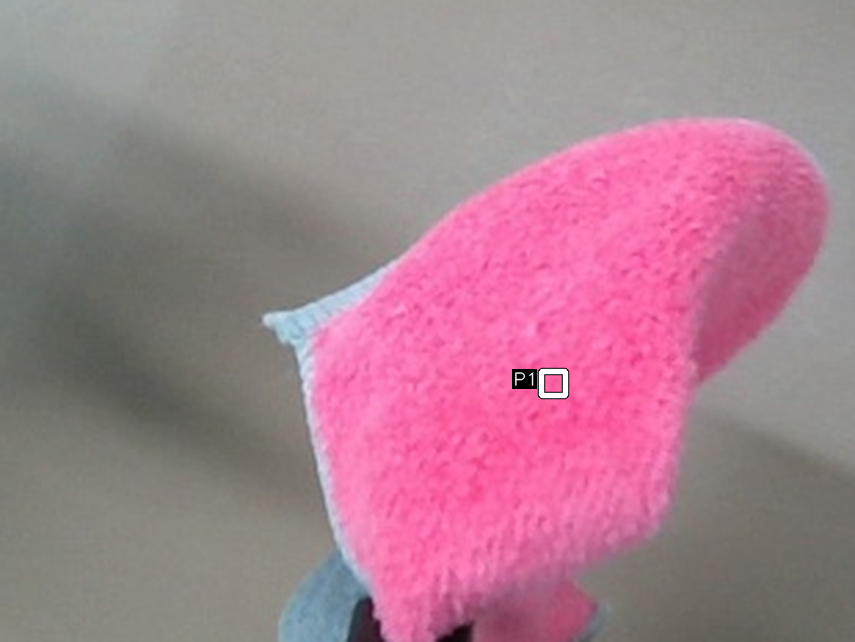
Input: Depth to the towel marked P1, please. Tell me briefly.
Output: About 15.4 centimetres from the camera.
